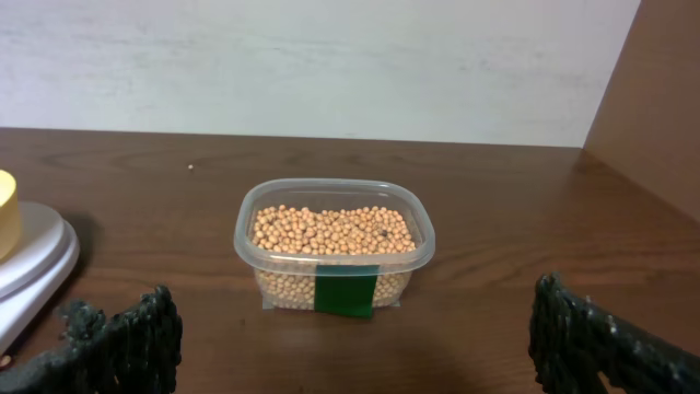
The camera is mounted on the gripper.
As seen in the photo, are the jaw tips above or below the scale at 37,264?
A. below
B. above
A
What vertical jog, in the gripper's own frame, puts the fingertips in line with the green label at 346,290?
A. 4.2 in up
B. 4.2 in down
B
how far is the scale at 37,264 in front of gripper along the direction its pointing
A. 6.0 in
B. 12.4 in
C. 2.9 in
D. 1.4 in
A
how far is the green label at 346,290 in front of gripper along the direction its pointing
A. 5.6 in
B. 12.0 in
A
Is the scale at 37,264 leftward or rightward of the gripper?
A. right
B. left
B
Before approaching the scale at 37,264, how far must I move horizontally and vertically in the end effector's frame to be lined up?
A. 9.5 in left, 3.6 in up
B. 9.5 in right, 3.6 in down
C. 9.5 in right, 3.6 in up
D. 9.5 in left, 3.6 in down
D
